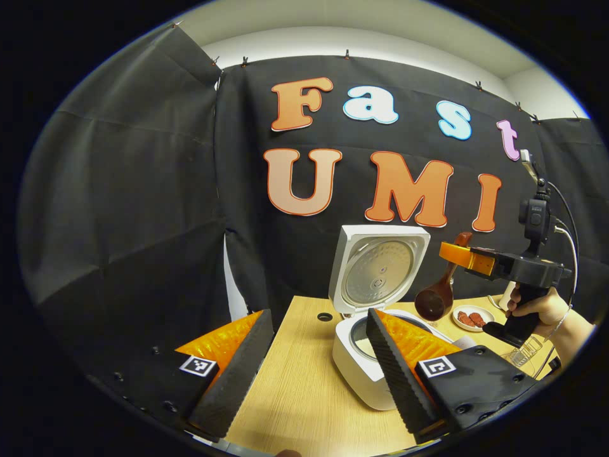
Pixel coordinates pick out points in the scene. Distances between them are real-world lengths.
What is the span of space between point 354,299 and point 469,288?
79.0 cm

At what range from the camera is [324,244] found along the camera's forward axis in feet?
2.816

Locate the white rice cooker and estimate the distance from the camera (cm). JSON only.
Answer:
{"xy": [355, 371], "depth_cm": 29.8}

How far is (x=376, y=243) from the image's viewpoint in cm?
40.1

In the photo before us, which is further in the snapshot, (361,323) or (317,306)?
(317,306)

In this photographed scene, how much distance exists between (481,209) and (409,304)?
0.600 meters

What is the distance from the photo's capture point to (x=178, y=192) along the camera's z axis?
0.603 m

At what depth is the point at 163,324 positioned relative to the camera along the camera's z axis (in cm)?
48.8

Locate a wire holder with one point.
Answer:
[521, 354]

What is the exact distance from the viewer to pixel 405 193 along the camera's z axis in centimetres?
72.1

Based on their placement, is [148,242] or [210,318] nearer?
[148,242]

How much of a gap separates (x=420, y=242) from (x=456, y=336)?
0.490 m

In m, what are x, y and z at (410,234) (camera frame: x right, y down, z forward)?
(0.230, 0.015, 0.401)

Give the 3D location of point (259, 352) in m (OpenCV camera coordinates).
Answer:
(-0.032, 0.093, 0.109)

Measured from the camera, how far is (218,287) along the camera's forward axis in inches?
34.68

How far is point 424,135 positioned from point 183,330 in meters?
1.299

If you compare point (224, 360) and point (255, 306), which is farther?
point (255, 306)

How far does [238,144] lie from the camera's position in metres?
0.850

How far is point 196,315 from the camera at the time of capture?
68.2 centimetres

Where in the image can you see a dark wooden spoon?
(434, 298)
